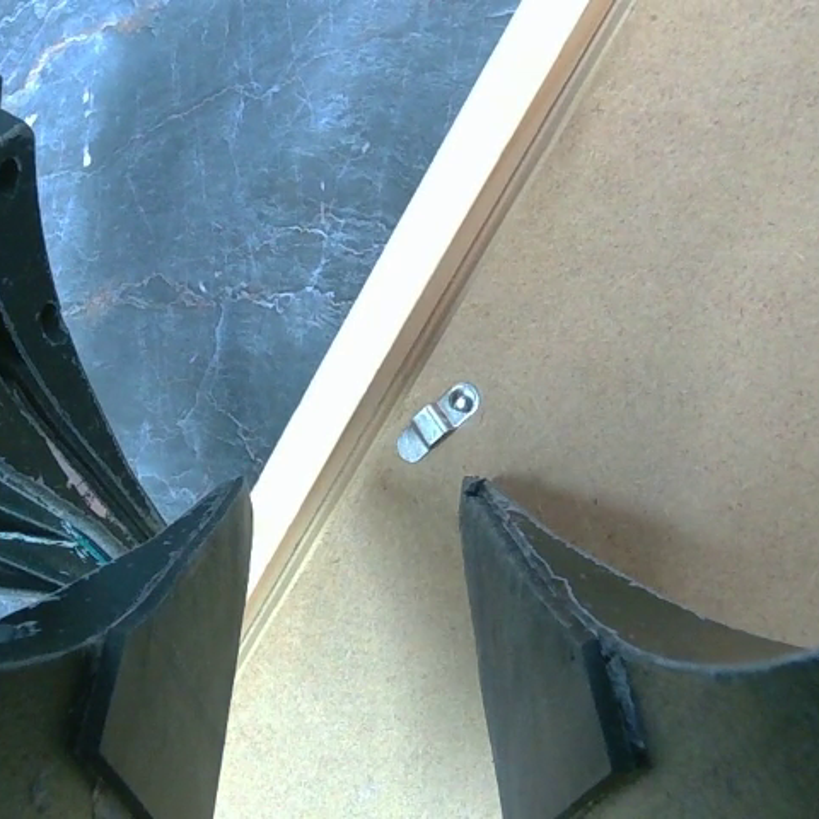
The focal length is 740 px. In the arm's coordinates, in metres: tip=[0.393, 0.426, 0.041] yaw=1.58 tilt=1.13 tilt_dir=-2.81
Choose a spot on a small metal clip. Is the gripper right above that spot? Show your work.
Small metal clip: pixel (439, 417)
Spot straight below the gripper: (418, 498)
Gap right in the picture: about 0.006 m
Gap up in the picture: about 0.018 m
Picture right, in the arm's axes = (cos(yaw), sin(yaw)) = (cos(1.58), sin(1.58)) = (-0.009, 1.000)
Picture up, in the arm's axes = (-sin(yaw), cos(yaw)) = (-1.000, -0.009)
Move = gap right * picture right + gap up * picture up = 0.006 * (-0.009, 1.000) + 0.018 * (-1.000, -0.009) = (-0.018, 0.006) m
Goal = tip + move = (0.393, 0.426) + (-0.018, 0.006) = (0.375, 0.432) m
Distance to move = sqrt((-0.018)^2 + 0.006^2) = 0.019 m
Lined up (within 0.02 m)? 0.019 < 0.02, so yes
